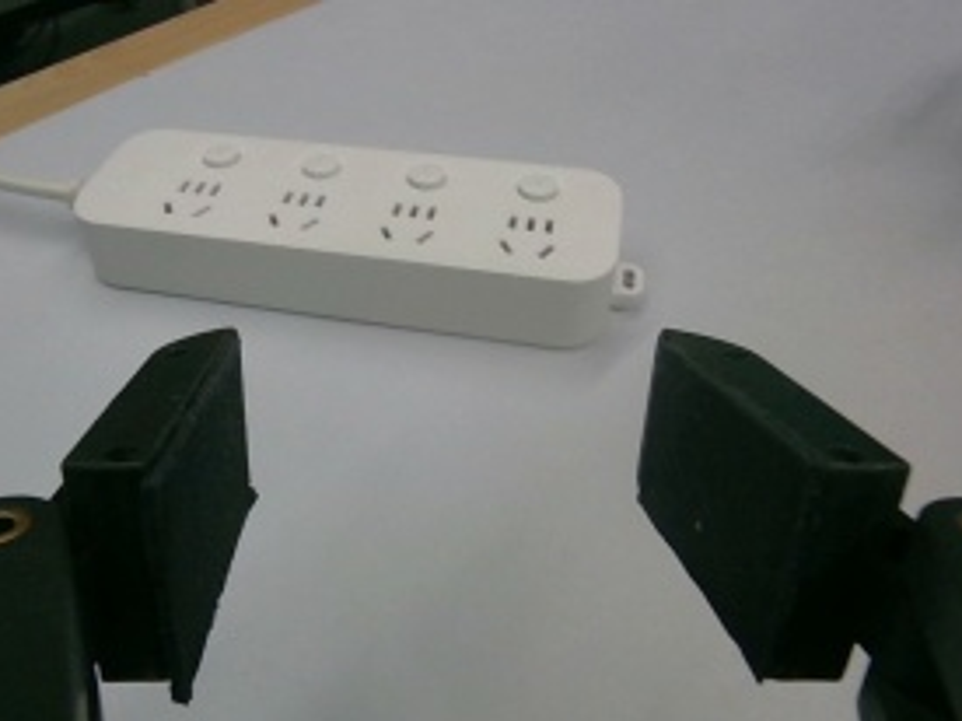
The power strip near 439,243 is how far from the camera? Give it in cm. 26.5 centimetres
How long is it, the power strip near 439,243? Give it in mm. 201 millimetres
